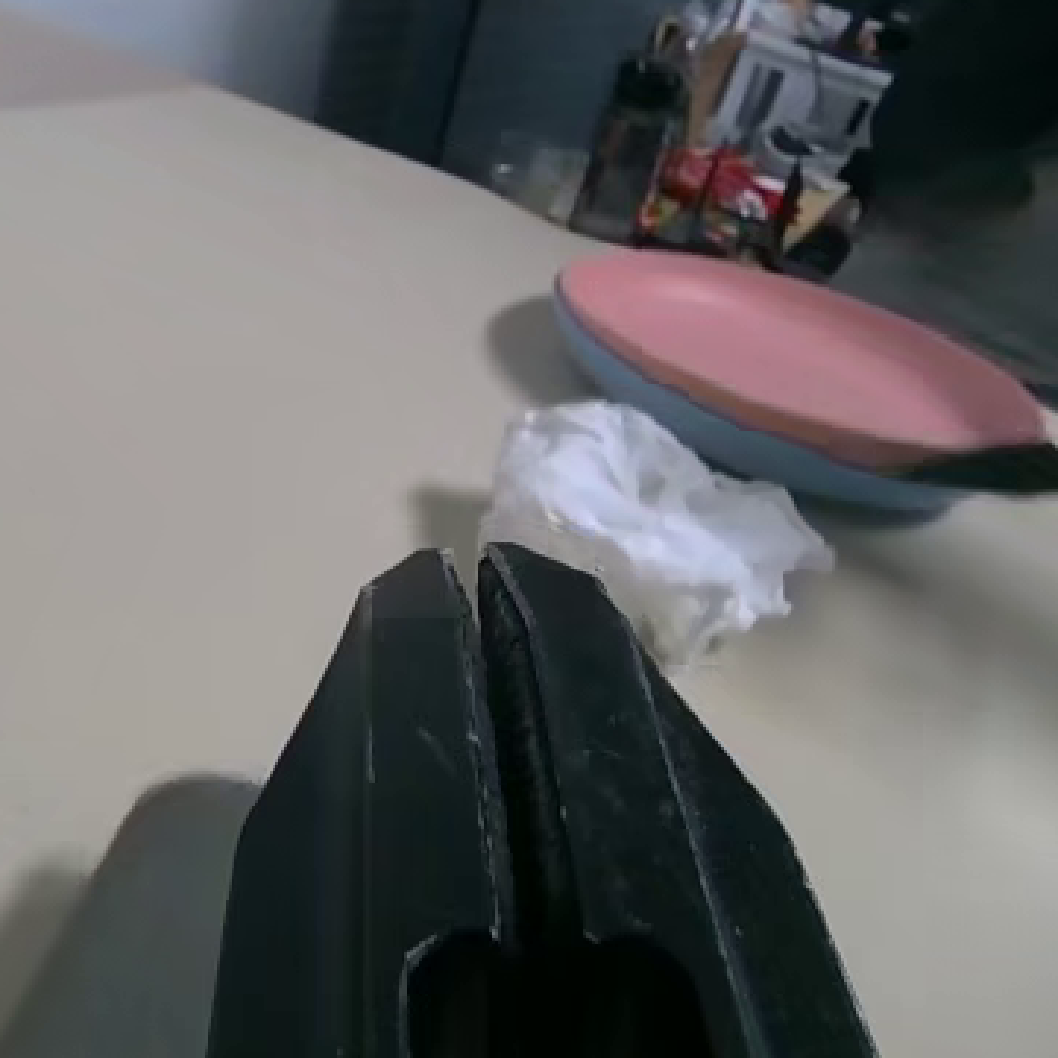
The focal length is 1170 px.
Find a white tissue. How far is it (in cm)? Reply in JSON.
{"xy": [599, 490], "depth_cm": 29.5}
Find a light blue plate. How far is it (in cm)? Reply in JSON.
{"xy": [734, 446], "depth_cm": 38.9}
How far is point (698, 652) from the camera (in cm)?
29.5
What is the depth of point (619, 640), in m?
0.077
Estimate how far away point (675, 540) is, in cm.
29.2
